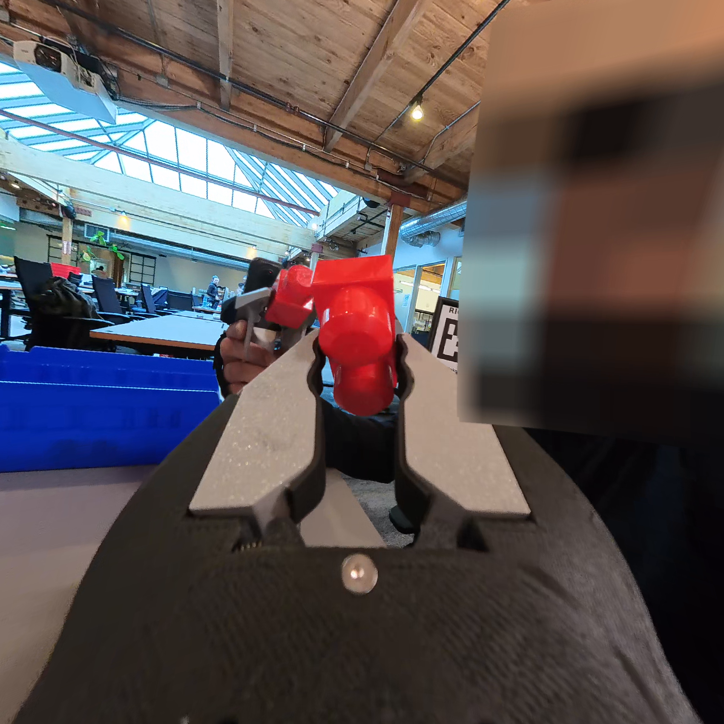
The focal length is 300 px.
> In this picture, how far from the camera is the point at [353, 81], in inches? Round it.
About 122 inches.
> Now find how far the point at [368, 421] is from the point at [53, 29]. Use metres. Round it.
About 4.80 metres.
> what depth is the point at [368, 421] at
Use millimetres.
About 535 millimetres.
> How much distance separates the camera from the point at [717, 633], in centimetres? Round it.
About 25 centimetres.
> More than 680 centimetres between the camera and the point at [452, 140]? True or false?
False.
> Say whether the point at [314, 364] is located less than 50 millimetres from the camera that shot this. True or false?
False.
